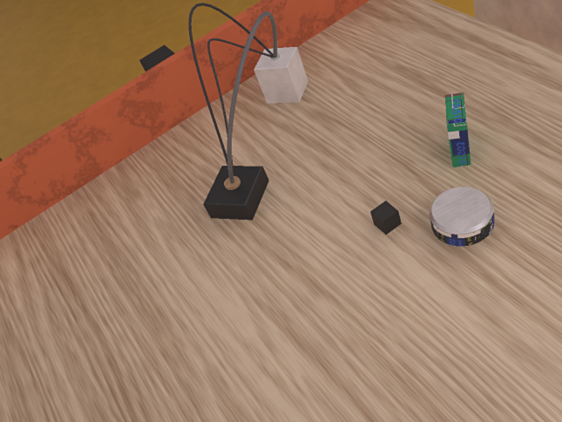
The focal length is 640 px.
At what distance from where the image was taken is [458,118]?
0.896 metres

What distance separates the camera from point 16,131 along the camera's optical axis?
274.7cm

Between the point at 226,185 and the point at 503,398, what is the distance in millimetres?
520

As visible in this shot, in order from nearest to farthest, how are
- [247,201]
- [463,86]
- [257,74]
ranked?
[247,201], [463,86], [257,74]

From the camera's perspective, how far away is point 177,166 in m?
1.155

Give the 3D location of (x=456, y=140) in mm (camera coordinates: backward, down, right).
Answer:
(-914, -101, 253)

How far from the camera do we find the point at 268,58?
115.1cm

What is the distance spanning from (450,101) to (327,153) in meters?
0.226

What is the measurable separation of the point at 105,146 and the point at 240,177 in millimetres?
308

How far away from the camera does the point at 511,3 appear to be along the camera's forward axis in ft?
4.688

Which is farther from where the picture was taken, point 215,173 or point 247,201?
point 215,173

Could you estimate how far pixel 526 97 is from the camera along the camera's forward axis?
100.8cm

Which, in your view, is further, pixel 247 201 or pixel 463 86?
pixel 463 86

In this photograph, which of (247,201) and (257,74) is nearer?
(247,201)

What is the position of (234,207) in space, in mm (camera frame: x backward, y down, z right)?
(-992, -5, -72)

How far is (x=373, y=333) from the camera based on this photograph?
0.806 meters

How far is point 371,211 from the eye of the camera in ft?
2.971

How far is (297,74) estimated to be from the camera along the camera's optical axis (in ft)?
3.803

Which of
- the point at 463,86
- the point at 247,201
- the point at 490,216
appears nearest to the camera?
the point at 490,216

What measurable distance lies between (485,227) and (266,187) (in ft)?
1.205

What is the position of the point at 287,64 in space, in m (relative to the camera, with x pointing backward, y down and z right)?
(-1.121, -0.256, 0.012)

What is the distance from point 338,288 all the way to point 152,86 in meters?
0.548

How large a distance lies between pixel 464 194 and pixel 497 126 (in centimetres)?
18.1
